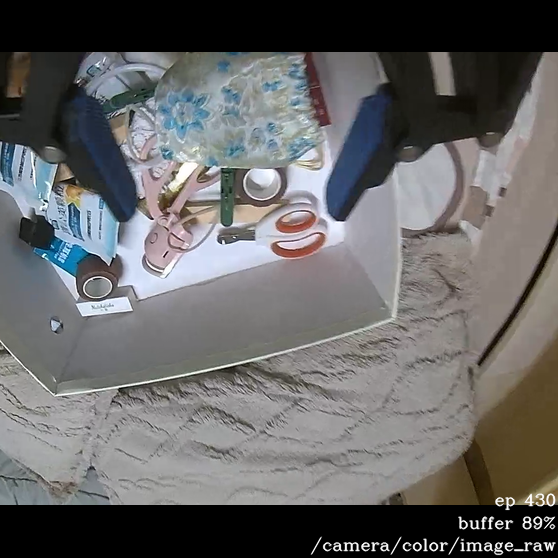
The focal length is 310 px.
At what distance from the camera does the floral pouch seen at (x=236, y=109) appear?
It's 0.164 m away.
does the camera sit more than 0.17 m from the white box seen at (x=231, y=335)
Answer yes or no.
yes
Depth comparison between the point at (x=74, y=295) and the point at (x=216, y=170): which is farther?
The point at (x=74, y=295) is the farther one.
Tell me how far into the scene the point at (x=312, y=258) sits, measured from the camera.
Maybe 0.291 m.
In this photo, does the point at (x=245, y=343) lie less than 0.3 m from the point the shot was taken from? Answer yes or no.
yes
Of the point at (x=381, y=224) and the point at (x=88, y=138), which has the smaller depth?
The closer one is the point at (x=88, y=138).
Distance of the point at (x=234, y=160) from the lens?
0.185 m, roughly.
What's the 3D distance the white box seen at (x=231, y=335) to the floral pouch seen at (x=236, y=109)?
Straight line: 0.164 m.
